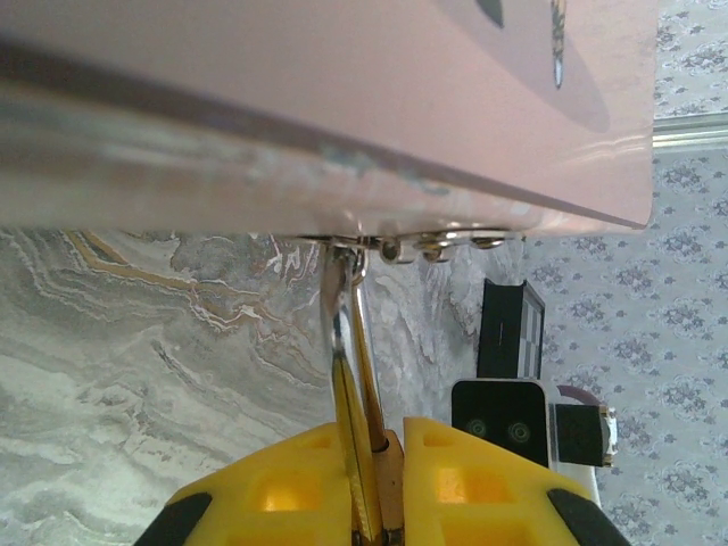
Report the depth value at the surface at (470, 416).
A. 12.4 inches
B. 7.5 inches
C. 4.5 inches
B.
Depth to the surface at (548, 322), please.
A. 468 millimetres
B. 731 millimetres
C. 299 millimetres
B.
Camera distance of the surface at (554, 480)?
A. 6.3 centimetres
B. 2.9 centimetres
A.
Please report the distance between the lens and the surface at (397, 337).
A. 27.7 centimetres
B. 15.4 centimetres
A.
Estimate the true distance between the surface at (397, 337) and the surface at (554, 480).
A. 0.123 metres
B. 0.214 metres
B.
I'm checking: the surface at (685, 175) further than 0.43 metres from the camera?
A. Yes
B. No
A.
